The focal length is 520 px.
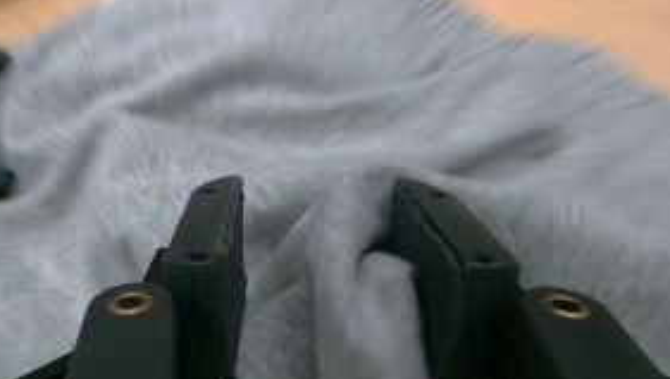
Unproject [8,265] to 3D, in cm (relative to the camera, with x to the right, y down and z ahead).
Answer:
(-10.7, 2.5, 15.8)

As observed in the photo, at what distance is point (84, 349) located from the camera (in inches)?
2.30

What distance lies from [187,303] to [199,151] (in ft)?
0.381

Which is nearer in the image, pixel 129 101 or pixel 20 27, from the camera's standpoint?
pixel 129 101

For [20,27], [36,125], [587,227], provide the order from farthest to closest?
[20,27], [36,125], [587,227]

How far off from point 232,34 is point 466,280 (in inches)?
6.66

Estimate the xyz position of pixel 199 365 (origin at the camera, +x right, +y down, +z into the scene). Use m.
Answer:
(-0.021, 0.027, 0.077)

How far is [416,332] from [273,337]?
0.143ft

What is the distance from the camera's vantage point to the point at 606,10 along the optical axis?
247 millimetres

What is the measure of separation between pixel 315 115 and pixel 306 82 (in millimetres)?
19

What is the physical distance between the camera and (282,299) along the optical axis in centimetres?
13.1

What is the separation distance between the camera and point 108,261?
15.7 centimetres

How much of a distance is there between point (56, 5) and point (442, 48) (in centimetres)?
19.1

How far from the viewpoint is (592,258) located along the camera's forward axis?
144mm

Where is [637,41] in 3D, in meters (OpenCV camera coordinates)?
(0.127, -0.062, 0.235)

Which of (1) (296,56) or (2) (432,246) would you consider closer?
(2) (432,246)

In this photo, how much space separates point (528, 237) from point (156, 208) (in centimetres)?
11.2

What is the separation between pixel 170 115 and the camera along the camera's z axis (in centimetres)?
19.5

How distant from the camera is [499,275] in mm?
77

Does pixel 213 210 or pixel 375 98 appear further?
pixel 375 98

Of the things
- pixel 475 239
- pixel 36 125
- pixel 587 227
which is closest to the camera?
pixel 475 239

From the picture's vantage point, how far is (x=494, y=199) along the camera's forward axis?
0.502ft

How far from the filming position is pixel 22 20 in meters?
0.245
